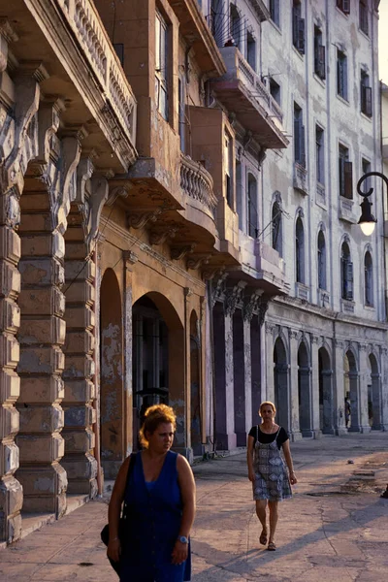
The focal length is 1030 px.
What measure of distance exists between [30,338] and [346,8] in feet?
105

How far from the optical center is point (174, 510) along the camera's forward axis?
5.56 metres

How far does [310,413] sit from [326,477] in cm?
1560

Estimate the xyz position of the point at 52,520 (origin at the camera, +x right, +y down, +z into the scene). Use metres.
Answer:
(-1.58, 2.58, 11.55)

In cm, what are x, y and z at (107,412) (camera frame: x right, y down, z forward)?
(-137, 192, 1619)

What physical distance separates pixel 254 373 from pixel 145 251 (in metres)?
11.7

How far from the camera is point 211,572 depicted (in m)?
8.71

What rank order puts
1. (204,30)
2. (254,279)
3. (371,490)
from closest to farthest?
(371,490) < (204,30) < (254,279)

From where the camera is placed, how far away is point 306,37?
36.0m

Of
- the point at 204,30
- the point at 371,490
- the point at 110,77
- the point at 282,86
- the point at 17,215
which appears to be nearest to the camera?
the point at 17,215

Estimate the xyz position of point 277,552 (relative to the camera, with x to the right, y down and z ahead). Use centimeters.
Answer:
(80, 249, 978)

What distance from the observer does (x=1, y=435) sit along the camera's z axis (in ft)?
31.6

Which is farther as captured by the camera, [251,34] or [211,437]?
[251,34]

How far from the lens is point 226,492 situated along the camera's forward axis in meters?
15.5

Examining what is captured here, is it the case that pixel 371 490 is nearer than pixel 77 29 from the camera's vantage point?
No

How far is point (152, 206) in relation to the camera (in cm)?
1659

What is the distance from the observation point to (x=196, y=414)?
23.1 m

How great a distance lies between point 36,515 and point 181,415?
9767mm

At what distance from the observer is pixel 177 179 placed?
16.5 m

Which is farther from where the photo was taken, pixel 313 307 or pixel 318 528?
pixel 313 307

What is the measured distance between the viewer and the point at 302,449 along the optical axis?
90.6 feet

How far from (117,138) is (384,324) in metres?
30.3

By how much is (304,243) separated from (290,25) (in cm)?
724
